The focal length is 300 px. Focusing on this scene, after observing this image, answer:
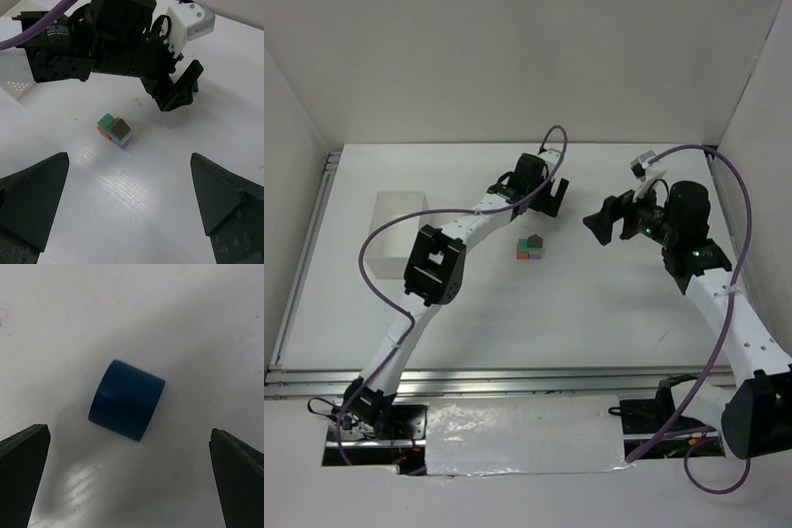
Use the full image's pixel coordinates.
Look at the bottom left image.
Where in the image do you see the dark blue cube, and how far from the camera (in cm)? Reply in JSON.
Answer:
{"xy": [126, 401], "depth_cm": 15.0}

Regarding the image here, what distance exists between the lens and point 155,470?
0.162 meters

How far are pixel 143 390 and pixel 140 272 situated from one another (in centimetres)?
7.0

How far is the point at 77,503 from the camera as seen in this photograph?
161mm

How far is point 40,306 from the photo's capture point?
0.554 feet

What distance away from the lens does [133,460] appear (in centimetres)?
16.3

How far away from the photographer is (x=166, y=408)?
16.4 cm

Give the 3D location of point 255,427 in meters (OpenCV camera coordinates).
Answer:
(0.068, 0.017, 0.163)

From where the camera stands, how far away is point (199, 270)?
0.170 meters

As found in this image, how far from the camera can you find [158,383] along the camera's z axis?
15.7 centimetres

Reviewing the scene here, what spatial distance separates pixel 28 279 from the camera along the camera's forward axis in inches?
6.70

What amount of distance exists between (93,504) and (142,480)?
2.9 cm

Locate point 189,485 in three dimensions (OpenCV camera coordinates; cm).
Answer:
(3.1, 4.8, 16.1)

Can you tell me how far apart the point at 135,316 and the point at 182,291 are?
30 millimetres

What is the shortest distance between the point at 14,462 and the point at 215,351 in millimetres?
116
